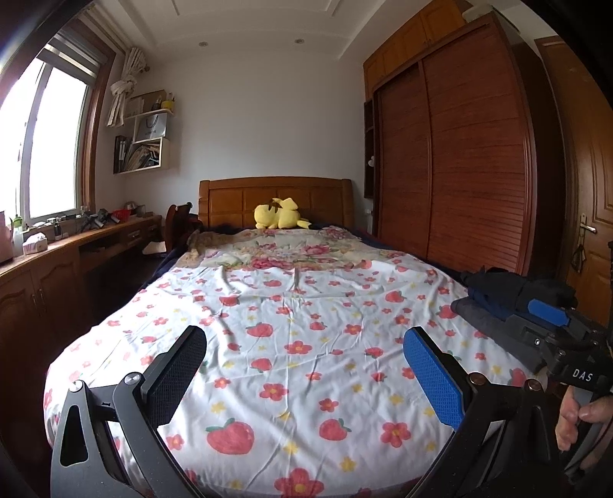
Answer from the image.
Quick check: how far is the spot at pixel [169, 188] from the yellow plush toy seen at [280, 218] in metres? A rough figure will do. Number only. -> 1.1
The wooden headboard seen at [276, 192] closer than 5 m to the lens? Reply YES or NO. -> YES
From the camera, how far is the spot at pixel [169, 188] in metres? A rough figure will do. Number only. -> 1.9
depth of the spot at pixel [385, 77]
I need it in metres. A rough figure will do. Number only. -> 1.6
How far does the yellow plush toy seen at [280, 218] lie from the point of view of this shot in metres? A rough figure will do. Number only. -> 1.9
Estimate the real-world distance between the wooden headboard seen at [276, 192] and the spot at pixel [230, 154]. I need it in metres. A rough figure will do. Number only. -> 0.6
